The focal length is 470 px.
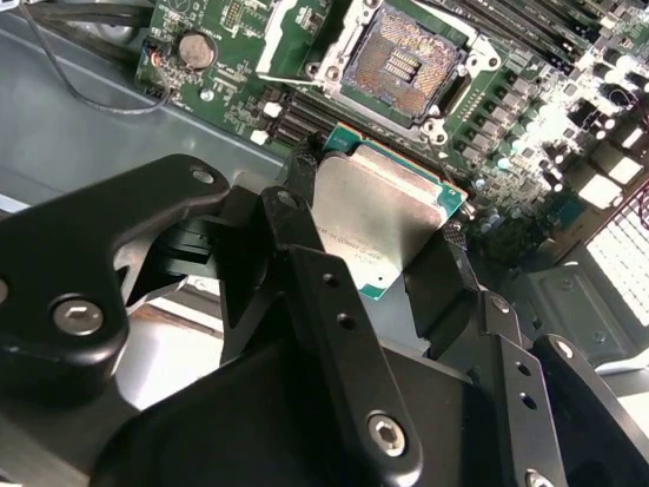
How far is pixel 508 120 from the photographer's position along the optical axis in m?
0.296

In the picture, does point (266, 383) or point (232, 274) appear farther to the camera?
point (232, 274)

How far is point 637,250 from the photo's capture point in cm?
26.8

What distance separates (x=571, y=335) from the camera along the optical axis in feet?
0.849

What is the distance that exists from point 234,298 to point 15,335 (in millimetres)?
54

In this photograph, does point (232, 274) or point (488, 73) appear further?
point (488, 73)

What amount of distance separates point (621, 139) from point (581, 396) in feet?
0.829

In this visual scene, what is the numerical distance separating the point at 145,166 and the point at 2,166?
0.410 ft

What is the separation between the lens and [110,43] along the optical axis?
0.295m

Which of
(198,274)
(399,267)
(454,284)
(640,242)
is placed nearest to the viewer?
(198,274)

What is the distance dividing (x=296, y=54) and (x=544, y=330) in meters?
0.222

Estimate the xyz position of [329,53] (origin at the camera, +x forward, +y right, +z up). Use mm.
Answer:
(266, 3, 110)

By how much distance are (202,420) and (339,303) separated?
31 millimetres

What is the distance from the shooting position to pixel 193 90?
29.5cm

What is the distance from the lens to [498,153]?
30.8cm

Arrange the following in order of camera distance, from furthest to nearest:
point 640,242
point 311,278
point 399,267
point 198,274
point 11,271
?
point 640,242 > point 399,267 > point 198,274 > point 311,278 > point 11,271

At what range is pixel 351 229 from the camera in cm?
14.6

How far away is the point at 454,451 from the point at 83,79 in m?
0.287

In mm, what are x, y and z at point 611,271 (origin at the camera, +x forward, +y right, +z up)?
(279, 176, -17)

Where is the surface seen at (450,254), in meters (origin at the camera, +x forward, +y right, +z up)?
(0.137, 0.037, -0.003)

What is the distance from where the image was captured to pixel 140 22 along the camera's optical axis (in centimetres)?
28.1

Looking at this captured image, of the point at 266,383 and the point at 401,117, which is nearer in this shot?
the point at 266,383

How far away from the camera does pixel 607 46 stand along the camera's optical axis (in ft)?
0.879
